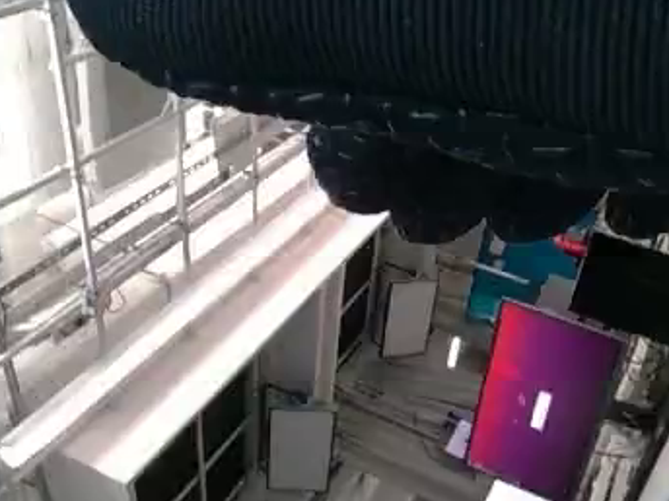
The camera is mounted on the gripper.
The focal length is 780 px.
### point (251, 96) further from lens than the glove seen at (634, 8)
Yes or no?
Yes.

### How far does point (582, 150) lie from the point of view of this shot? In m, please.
0.067

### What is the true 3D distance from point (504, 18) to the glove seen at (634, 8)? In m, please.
0.011

